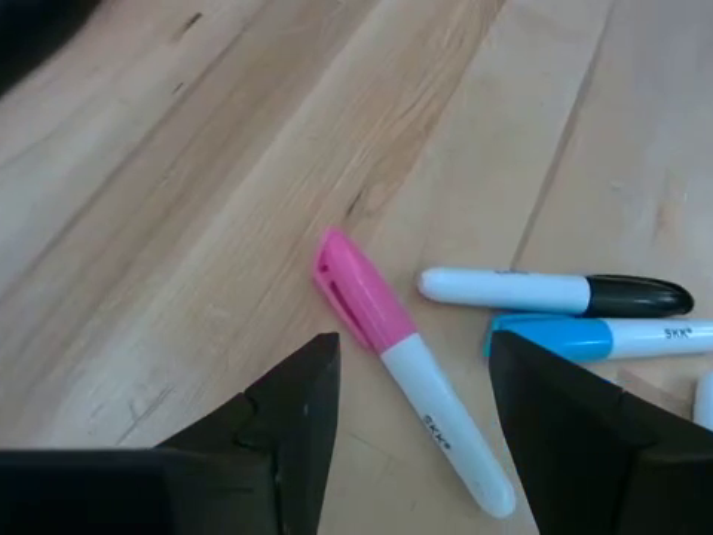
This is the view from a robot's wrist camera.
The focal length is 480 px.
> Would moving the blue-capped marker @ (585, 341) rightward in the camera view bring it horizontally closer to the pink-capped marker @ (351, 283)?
No
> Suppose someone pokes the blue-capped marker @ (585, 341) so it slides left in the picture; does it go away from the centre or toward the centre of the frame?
Toward the centre
